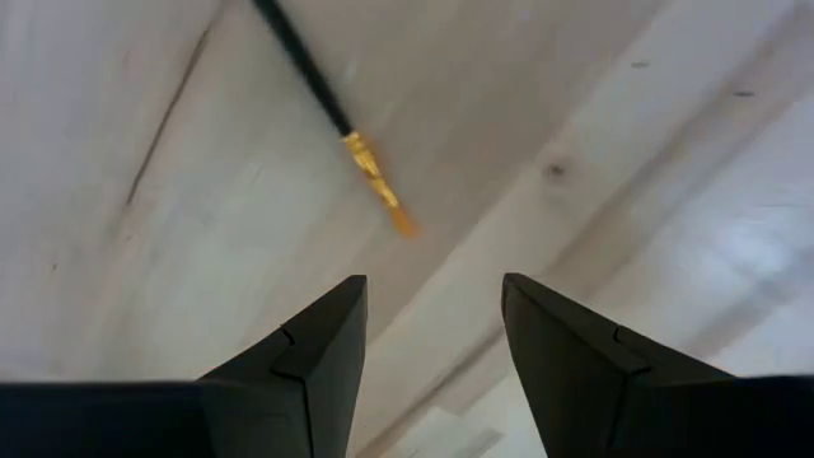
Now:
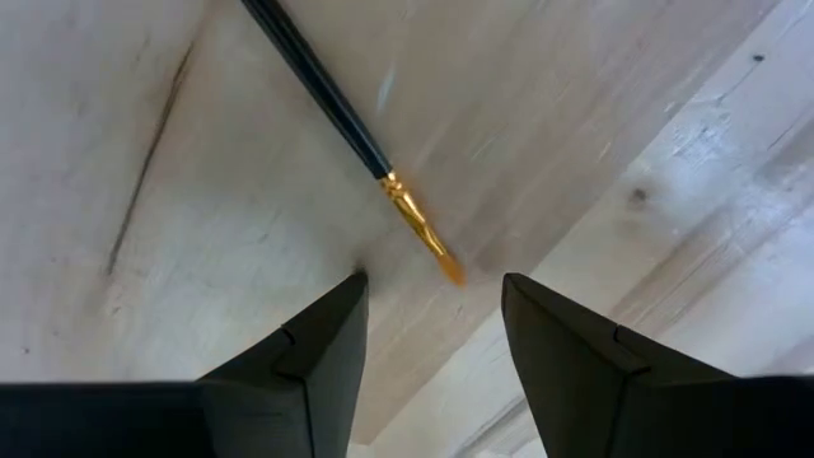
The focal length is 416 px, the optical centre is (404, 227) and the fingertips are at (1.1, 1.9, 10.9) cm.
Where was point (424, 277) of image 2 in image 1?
[382, 226]
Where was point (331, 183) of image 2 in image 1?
[308, 138]
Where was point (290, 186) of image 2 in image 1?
[278, 138]
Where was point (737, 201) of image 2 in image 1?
[639, 180]
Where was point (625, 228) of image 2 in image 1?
[546, 200]
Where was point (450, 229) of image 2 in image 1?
[401, 185]
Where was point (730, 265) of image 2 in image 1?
[639, 242]
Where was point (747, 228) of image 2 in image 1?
[648, 206]
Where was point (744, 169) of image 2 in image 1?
[642, 153]
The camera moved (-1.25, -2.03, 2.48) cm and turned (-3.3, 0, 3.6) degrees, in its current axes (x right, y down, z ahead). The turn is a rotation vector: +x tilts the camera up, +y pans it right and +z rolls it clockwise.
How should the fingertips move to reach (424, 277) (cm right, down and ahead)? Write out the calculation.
Same point in image 1: (382, 226)
Lens distortion: small
With the camera's turn undone = (382, 226) rotated by (3.3, 0, -3.6) degrees = (381, 203)
Disparity in y = 203 - 277 = -74 px
Pixels from centre = 203 - 227 = -24 px
Depth = (focal length * move down - pixels from centre * move ahead) / disparity = (416 * (-2.03) - (-24) * 2.48) / (-74) = (-844.48 - (-59.52)) / (-74) = -784.96 / (-74) = 10.6 cm
Right of the camera = (x - centre x) * depth / focal length = (424 - 404) * 10.6 / 416 = 0.5 cm
Down from the camera = (y - centre y) * depth / focal length = (277 - 227) * 10.6 / 416 = 1.3 cm
Offset = (right, down, depth) - fingertips = (0.5, 1.3, 10.6) - (1.1, 1.9, 10.9) = (-0.6, -0.6, -0.3) cm
Between the fingers? yes
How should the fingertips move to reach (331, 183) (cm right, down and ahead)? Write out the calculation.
Same point in image 1: (308, 138)
Lens distortion: small
With the camera's turn undone = (308, 138) rotated by (3.3, 0, -3.6) degrees = (300, 119)
Disparity in y = 119 - 183 = -64 px
Pixels from centre = 119 - 227 = -108 px
Depth = (focal length * move down - pixels from centre * move ahead) / disparity = (416 * (-2.03) - (-108) * 2.48) / (-64) = (-844.48 - (-267.84)) / (-64) = -576.64 / (-64) = 9.0 cm
Right of the camera = (x - centre x) * depth / focal length = (331 - 404) * 9.0 / 416 = -1.6 cm
Down from the camera = (y - centre y) * depth / focal length = (183 - 227) * 9.0 / 416 = -1.0 cm
Offset = (right, down, depth) - fingertips = (-1.6, -1.0, 9.0) - (1.1, 1.9, 10.9) = (-2.7, -2.9, -1.9) cm
Between the fingers? no
